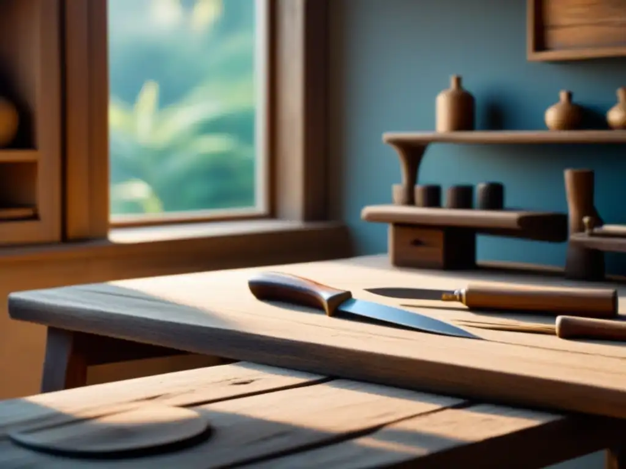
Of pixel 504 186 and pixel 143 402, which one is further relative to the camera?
pixel 504 186

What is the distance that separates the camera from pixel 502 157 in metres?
3.91

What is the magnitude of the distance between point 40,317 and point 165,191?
1.68 meters

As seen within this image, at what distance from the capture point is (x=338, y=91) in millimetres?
4573

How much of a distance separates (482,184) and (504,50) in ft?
2.03

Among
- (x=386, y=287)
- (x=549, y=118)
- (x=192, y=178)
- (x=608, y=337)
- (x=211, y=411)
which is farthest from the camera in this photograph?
(x=192, y=178)

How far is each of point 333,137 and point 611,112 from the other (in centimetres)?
138

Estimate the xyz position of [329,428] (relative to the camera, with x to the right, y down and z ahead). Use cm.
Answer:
(2, 20, 166)

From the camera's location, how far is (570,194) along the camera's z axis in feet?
10.7

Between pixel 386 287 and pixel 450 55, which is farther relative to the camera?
pixel 450 55

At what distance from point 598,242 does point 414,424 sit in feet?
4.76

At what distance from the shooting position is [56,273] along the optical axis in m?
3.63

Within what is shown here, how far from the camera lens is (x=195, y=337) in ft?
7.61

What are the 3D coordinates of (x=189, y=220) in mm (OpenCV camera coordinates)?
(-339, -38, 4369)

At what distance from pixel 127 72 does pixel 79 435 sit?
8.55 feet

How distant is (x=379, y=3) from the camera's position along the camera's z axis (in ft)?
14.3

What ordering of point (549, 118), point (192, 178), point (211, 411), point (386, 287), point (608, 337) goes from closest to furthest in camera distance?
point (211, 411) < point (608, 337) < point (386, 287) < point (549, 118) < point (192, 178)

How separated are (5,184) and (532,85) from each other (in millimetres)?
1283

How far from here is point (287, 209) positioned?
15.2 feet

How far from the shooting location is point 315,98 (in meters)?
4.57

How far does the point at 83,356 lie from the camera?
2.67m

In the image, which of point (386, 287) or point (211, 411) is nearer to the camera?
point (211, 411)

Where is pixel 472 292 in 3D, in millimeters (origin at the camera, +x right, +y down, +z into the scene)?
(252, 91, 2515)
